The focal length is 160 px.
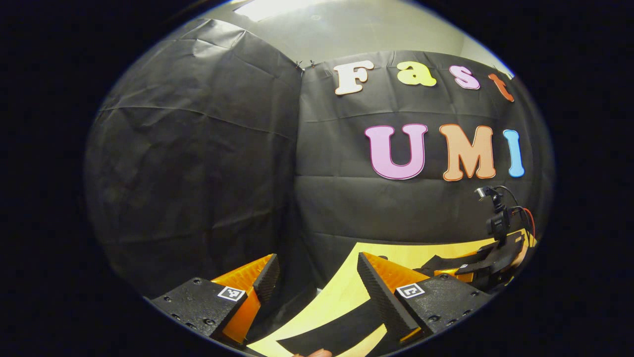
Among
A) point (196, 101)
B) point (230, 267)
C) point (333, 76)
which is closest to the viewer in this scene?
point (196, 101)

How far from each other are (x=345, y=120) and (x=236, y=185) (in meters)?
0.66

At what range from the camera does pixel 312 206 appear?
0.88m

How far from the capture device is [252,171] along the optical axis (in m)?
0.57

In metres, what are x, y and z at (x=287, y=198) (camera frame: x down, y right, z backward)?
(0.109, -0.156, -0.802)

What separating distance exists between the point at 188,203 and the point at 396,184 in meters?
0.80

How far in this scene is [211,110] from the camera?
0.37 meters

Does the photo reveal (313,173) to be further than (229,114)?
Yes

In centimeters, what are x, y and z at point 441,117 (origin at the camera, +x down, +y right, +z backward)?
(-34.7, 60.8, -52.1)

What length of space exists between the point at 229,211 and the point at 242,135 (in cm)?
31.7

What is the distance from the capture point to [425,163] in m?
0.59

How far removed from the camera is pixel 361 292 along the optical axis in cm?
32.2

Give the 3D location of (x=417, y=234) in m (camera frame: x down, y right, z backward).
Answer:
(0.300, 0.490, -0.609)

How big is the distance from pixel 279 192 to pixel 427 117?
2.793ft

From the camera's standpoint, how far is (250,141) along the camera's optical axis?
1.832 ft

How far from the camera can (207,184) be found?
387 mm

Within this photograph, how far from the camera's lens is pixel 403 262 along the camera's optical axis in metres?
0.43

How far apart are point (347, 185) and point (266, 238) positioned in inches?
19.18

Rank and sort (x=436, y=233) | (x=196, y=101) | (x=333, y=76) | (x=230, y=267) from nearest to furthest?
(x=196, y=101), (x=230, y=267), (x=436, y=233), (x=333, y=76)

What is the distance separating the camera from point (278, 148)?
0.74 m

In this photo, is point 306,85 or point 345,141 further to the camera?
point 306,85

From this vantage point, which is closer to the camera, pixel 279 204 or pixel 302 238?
pixel 279 204

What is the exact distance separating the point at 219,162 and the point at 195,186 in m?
0.12
